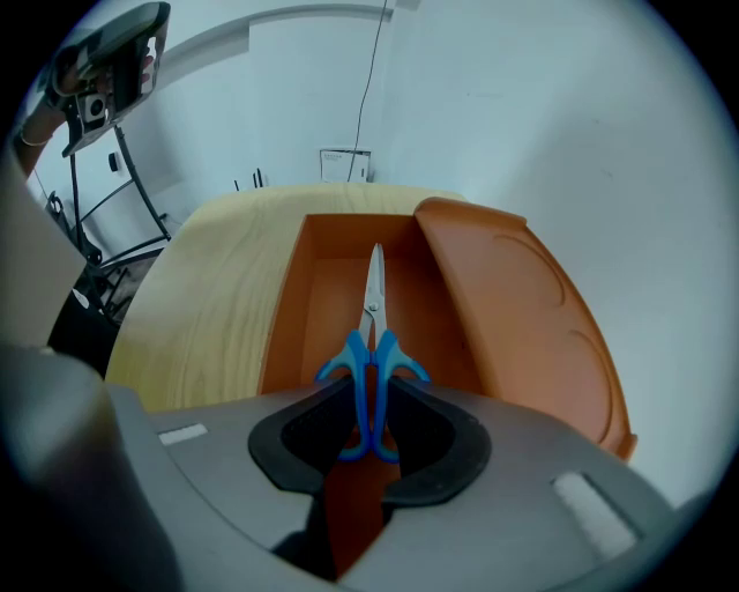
Work out how far the spot at pixel (x=498, y=383) is from the camera's viewpoint. Roughly is fine. Answer in a sentence.

The camera is 63 millimetres from the spot at pixel (x=498, y=383).

Estimate how far the spot at pixel (x=505, y=179) lies from the spot at pixel (x=240, y=285) in the physical scene. Roughly is fine. Tell me briefly.

Best guess: 454 millimetres.

How far would I have to move to get from the spot at pixel (x=498, y=383) to the spot at pixel (x=312, y=250) in a straight line? Roughly is fine. Tell me briefly.

Roughly 177 millimetres in a straight line.

Which would the camera see as farther away: the spot at pixel (x=263, y=229) or the spot at pixel (x=240, y=285)? Tell me briefly.

The spot at pixel (x=263, y=229), I'd say.

Tell me how far into the scene the spot at pixel (x=312, y=250) sits, measured from the camera. Roughly is fine. Tell me briefly.

About 167 millimetres.

Need to know if the spot at pixel (x=463, y=182) is further from the camera than the spot at pixel (x=426, y=212). (yes/no)

Yes.

